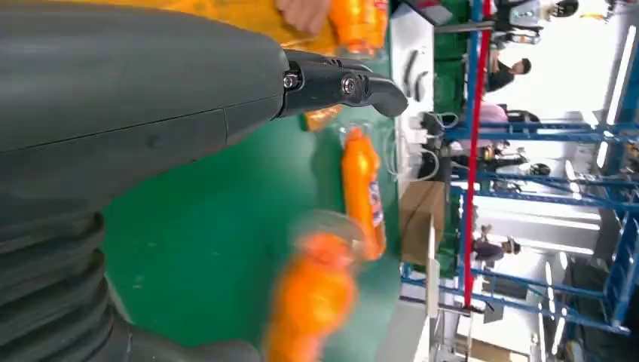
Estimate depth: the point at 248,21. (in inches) 15.0 in.
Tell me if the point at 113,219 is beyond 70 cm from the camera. No.
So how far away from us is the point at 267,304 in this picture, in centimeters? 47.0 cm.
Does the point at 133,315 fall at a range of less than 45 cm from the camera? Yes.
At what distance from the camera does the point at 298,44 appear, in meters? 0.467 m.
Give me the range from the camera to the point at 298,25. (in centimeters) 45.4 cm.
